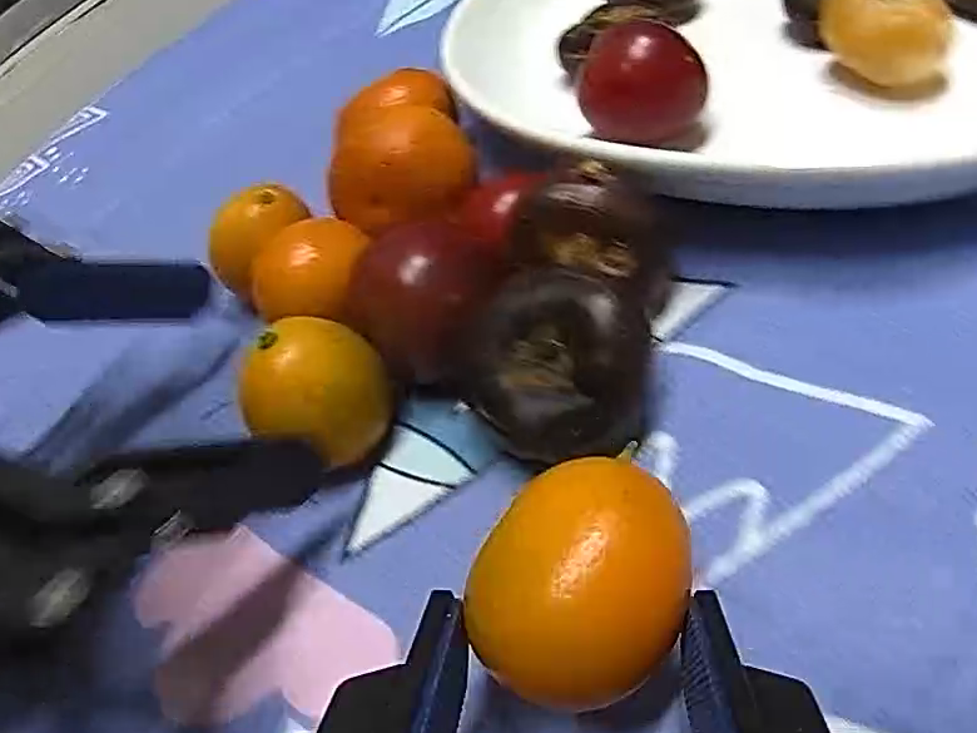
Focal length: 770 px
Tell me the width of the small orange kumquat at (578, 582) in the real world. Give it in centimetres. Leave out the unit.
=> 3.3
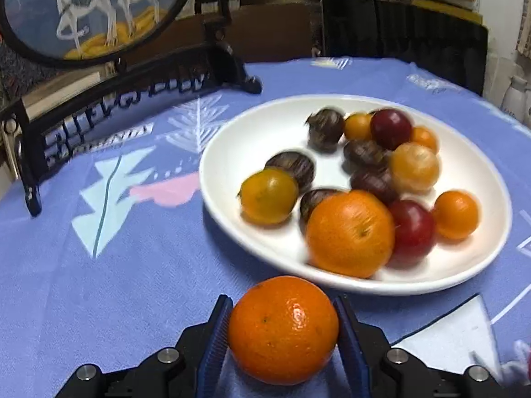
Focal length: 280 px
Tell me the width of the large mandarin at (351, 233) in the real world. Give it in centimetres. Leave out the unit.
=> 4.7
